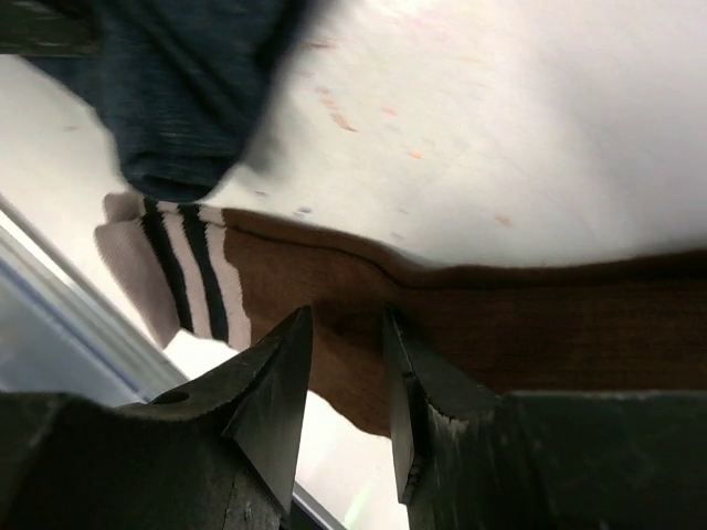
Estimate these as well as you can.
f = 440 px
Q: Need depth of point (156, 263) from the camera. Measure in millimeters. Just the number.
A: 195
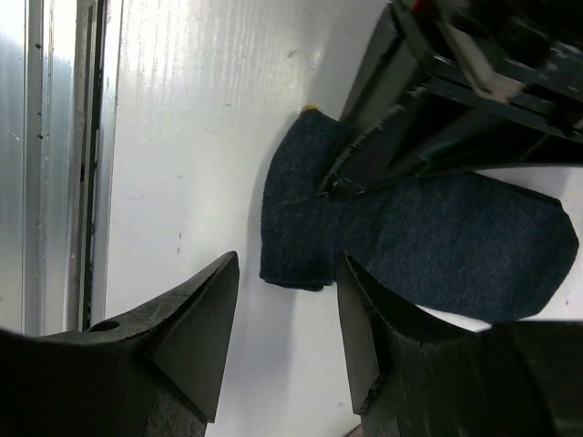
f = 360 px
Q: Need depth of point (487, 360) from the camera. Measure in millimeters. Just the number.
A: 35
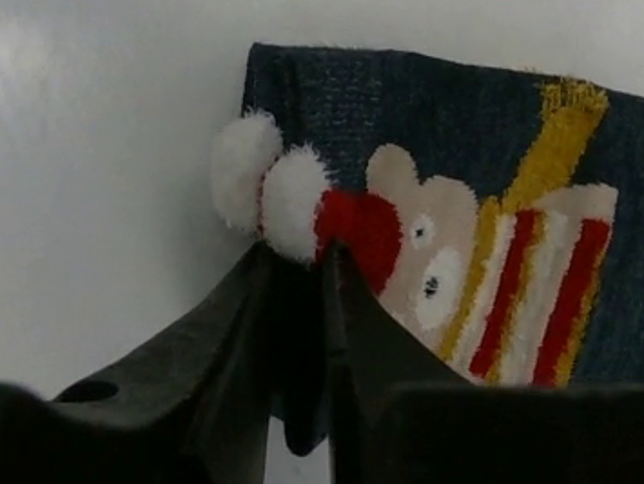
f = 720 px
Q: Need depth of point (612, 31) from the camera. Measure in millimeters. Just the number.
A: 149
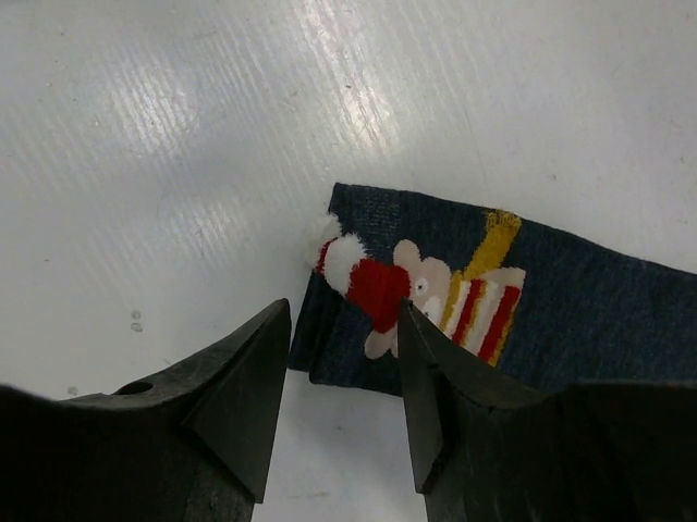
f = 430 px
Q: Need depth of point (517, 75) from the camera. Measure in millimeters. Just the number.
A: 169
